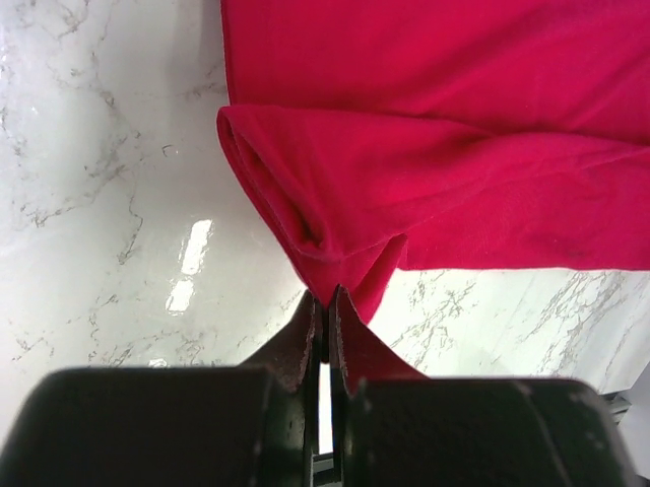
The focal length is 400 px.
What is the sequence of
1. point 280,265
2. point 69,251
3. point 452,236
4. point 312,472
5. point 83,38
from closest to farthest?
point 312,472, point 83,38, point 69,251, point 280,265, point 452,236

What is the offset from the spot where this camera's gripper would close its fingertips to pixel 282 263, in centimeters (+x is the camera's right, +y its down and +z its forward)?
(-2.2, -1.0, 5.1)

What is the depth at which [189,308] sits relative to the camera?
0.185 m

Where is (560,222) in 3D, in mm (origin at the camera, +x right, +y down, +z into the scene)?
(172, -17, 297)

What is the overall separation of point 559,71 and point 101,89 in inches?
9.66

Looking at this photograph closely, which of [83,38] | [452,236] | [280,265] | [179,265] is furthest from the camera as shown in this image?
[452,236]

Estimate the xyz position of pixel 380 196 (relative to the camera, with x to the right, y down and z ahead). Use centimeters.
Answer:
(2.3, -2.3, 18.8)

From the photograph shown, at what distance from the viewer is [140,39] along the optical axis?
0.132m

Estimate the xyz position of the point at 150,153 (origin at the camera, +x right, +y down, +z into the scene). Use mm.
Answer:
(-68, -34, 149)

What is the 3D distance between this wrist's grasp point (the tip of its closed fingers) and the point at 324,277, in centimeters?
0.8

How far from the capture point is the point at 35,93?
0.125 metres

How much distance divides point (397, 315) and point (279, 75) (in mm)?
169

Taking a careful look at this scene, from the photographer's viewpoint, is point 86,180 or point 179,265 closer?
point 86,180

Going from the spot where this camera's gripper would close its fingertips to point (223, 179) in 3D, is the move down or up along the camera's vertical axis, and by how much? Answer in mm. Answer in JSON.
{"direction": "up", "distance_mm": 46}

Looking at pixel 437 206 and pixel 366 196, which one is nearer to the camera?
pixel 366 196

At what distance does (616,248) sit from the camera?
0.350m

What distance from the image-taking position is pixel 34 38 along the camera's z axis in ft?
0.391

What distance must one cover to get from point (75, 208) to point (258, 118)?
74mm

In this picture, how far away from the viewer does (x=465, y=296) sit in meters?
0.298

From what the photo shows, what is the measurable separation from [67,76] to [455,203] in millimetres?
185

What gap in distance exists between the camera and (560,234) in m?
0.304

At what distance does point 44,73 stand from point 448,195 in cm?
18.0

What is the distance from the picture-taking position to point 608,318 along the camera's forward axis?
478 mm

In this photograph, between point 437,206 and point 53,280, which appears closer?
point 53,280

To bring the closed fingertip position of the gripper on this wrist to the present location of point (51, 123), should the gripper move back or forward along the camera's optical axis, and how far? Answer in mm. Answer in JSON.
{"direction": "back", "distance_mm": 20}

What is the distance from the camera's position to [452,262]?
0.261m

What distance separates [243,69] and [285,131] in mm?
28
